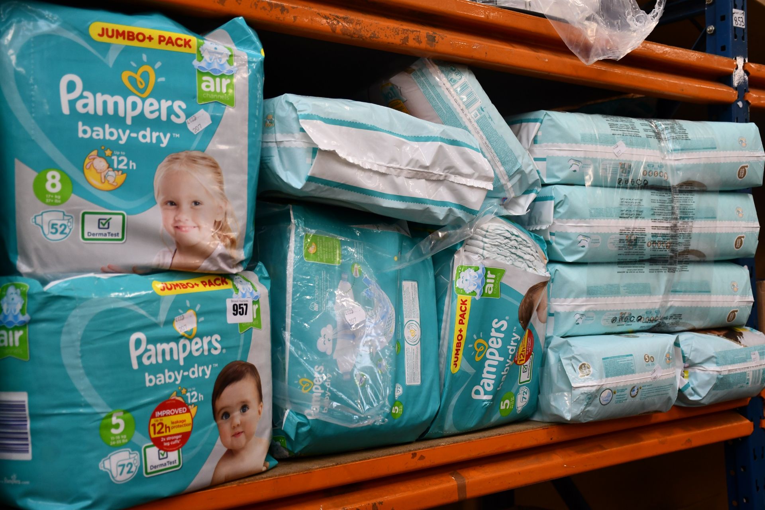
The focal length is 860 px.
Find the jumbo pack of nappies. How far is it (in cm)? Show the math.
Pixel: (346, 330)
Edges: (328, 208), (367, 446)
Apparent span = sqrt((367 - 328)^2 + (446 - 208)^2) = 241 px
True span ≈ 38.0 cm
Depth = focal length * true span / apparent span = 860 * 38.0 / 241 = 135.6 cm
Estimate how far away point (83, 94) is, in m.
1.122
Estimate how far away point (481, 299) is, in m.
1.486
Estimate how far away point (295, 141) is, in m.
1.271
